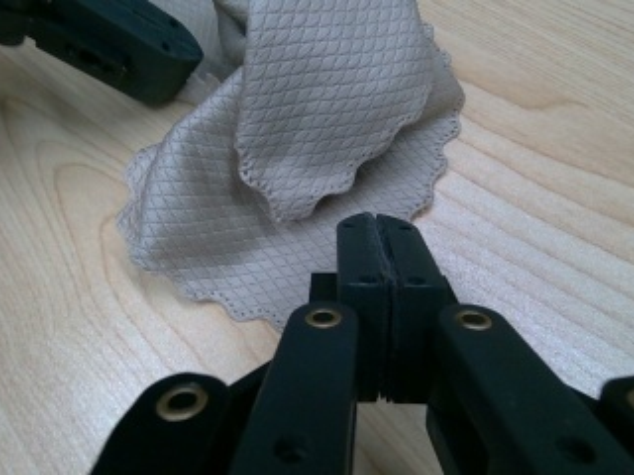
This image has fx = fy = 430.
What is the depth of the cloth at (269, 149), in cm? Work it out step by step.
Actual size ~ 7.2 cm
Opposite edges: (172, 130), (432, 182)
Size in the image = sqrt((432 - 172)**2 + (182 - 130)**2) = 265 px
Depth = focal length * actual size / size in the image = 430 * 7.2 / 265 = 11.7 cm
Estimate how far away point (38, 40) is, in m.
0.12
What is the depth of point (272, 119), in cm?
10.4
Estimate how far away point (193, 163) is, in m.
0.11
